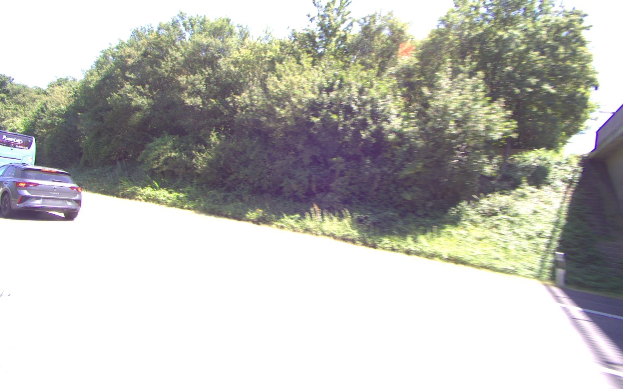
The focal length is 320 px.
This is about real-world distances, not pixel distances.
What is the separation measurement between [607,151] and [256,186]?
2095 cm

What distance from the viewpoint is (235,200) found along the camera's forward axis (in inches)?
860

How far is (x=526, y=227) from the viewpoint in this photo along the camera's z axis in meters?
14.6

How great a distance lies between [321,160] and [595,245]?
13579 mm

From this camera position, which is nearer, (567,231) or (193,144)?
(567,231)

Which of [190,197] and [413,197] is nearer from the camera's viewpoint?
[413,197]

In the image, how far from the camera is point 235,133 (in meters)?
27.8

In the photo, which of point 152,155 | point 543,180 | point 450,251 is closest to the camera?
point 450,251

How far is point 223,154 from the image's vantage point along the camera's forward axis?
22.8 metres

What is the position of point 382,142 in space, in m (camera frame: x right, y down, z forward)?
(4.15, -3.51, 19.26)

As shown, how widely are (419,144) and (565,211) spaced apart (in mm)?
7828

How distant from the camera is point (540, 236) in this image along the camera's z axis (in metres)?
14.0

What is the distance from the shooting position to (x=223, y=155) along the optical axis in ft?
74.5

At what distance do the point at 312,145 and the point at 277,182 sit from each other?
3203 millimetres

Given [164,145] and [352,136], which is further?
[164,145]

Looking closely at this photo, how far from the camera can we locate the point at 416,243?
14.5 meters

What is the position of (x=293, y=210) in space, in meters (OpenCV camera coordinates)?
(-1.18, 0.42, 19.29)

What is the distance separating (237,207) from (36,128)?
114ft

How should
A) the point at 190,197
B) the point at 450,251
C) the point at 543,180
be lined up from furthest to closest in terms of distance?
the point at 190,197 > the point at 543,180 > the point at 450,251

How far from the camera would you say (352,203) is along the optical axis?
1894 centimetres

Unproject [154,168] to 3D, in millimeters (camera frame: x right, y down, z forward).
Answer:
(-12820, -2702, 25882)

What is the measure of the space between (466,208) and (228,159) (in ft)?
52.6

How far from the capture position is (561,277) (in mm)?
11362
